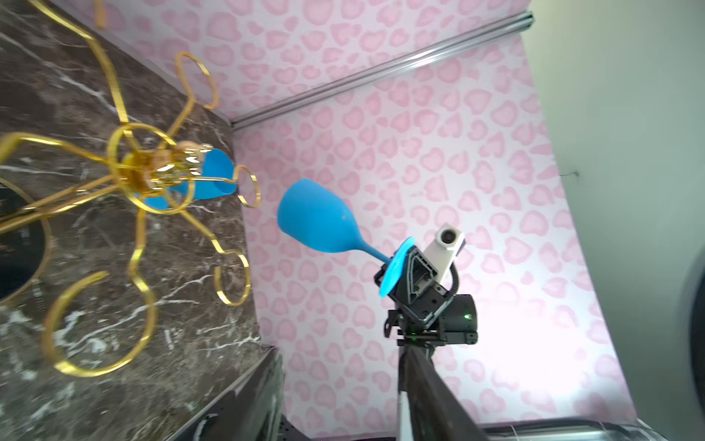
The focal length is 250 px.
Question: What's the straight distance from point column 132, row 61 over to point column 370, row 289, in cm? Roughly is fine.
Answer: Somewhere around 78 centimeters.

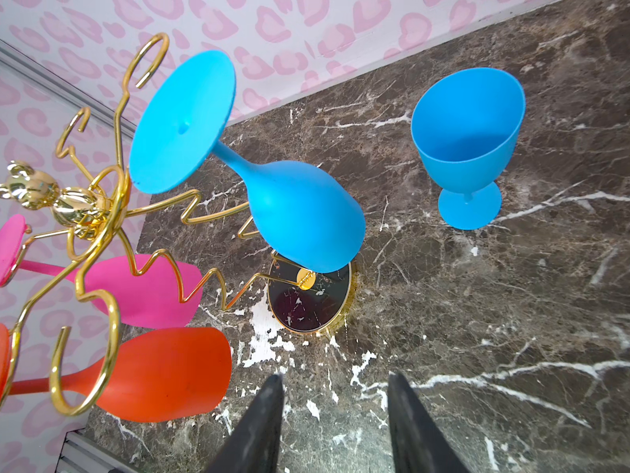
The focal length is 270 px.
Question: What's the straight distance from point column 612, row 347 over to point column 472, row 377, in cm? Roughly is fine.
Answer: Somewhere around 13 centimeters.

